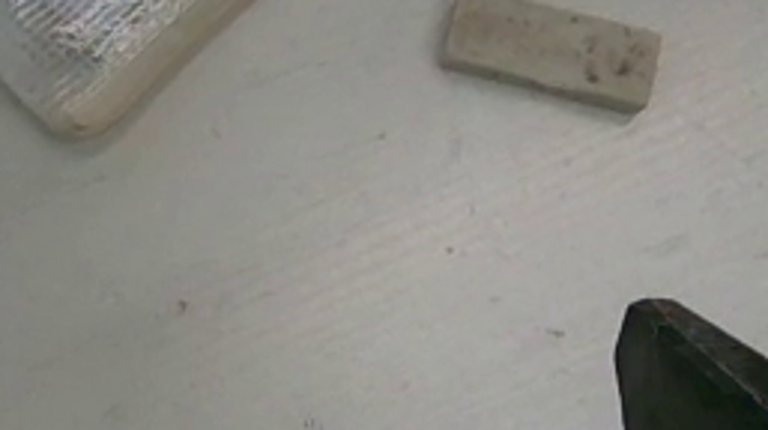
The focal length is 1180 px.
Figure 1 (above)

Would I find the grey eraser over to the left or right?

right

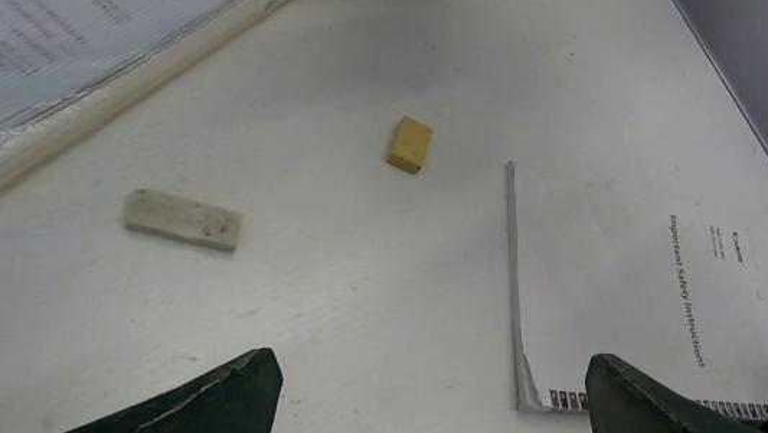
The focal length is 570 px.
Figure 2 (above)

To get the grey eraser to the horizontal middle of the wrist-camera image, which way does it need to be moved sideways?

right

